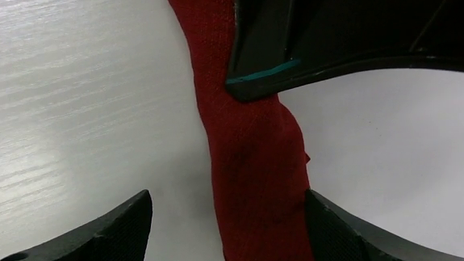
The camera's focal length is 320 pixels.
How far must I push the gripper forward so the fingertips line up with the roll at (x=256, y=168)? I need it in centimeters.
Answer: About 1.1cm.
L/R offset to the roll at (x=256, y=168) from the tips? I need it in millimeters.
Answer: About 14mm right.
